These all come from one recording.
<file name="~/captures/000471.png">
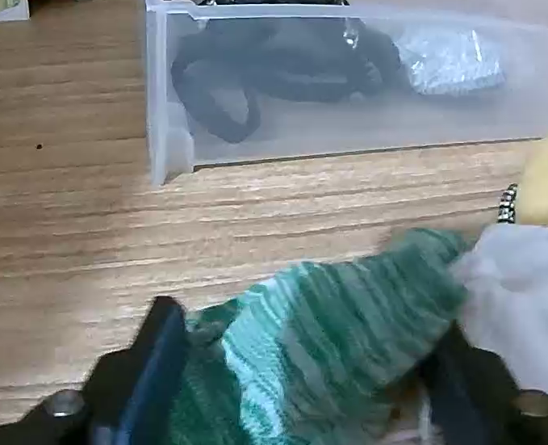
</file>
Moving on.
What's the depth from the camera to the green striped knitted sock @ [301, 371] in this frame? Approximately 101 millimetres.
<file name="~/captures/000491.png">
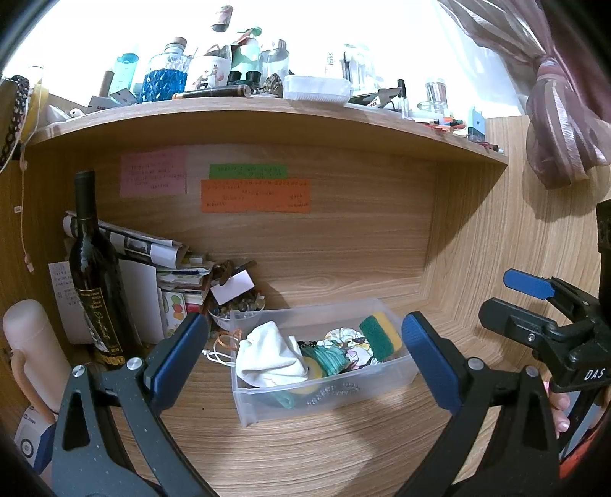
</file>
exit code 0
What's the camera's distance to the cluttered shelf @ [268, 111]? It's roughly 192 millimetres from the lens.
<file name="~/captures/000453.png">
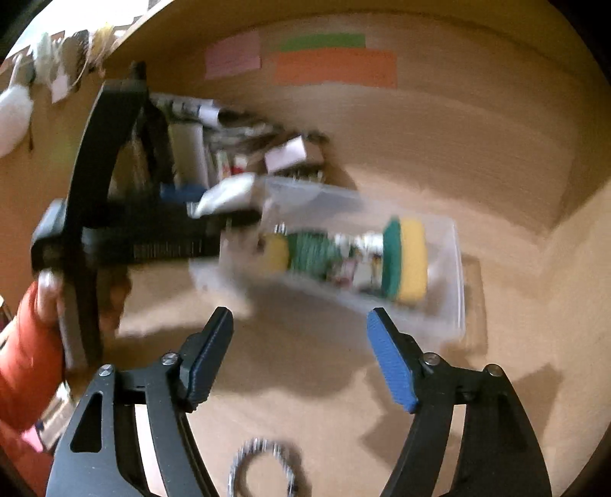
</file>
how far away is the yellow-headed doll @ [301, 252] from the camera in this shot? It's roughly 206 millimetres from the lens.
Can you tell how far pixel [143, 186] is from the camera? About 292 millimetres.
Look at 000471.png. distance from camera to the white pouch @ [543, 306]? Roughly 126 millimetres from the viewpoint.
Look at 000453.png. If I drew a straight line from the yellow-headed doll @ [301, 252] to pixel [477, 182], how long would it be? My estimate is 299 millimetres.
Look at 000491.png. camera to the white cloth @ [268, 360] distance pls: That's 216 millimetres.
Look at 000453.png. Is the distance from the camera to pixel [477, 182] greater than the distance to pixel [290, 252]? Yes
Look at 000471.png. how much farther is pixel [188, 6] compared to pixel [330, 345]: About 41 millimetres further away.
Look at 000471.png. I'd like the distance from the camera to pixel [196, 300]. I'd say 165 millimetres.
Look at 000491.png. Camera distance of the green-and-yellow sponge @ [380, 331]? It's about 288 millimetres away.
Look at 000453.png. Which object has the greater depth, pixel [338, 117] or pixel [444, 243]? It would be pixel [338, 117].
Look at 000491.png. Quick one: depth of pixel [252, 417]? Roughly 220 millimetres from the viewpoint.
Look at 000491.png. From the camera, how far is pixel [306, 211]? Approximately 453 millimetres.
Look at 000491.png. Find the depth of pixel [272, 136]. It's roughly 316 millimetres from the lens.
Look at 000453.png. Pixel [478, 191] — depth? Estimated at 281 millimetres.
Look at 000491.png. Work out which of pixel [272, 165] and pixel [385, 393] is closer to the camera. Pixel [385, 393] is nearer the lens.
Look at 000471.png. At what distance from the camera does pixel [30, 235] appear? 173 millimetres.
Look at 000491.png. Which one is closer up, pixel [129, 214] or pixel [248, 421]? Pixel [248, 421].
